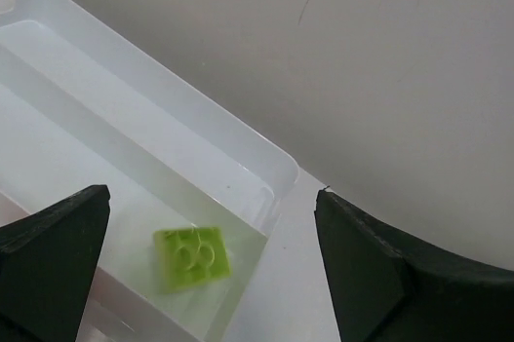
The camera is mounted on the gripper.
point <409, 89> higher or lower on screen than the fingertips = higher
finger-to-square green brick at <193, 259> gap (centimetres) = 7.8
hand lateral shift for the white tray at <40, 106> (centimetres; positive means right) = -12.2
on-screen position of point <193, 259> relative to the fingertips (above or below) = below
